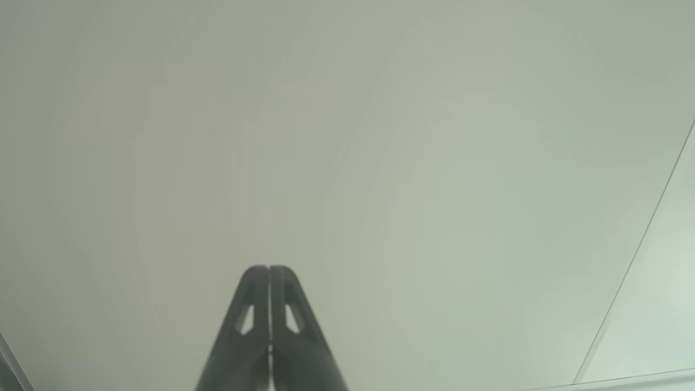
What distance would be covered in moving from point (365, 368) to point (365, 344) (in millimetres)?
73

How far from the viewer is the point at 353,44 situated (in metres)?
0.58

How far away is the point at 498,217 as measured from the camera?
0.74m

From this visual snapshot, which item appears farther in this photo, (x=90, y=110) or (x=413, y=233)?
(x=413, y=233)

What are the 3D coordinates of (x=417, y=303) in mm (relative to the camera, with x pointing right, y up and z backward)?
(130, -202, -799)

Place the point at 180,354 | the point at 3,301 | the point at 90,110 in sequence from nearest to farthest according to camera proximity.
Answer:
the point at 90,110 → the point at 3,301 → the point at 180,354

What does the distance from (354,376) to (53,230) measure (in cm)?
62.6

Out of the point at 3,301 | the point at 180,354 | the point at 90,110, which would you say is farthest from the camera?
the point at 180,354

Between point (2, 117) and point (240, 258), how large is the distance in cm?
39.3

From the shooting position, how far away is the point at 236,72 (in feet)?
1.82

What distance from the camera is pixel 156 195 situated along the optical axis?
600mm

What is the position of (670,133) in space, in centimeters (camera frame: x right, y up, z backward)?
(48.8, 9.2, -72.4)

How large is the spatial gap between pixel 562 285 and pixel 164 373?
781 mm

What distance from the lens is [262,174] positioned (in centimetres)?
62.4

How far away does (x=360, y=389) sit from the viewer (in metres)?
0.86

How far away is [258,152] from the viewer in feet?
2.00

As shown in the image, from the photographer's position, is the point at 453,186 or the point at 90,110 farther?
the point at 453,186

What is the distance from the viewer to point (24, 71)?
489 mm

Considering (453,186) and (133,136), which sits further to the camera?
(453,186)

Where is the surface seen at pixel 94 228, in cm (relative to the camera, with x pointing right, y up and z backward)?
(-38.9, -4.7, -59.8)

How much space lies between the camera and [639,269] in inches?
33.24

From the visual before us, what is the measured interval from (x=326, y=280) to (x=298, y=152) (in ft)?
0.80

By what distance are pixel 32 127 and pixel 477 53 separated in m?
0.61
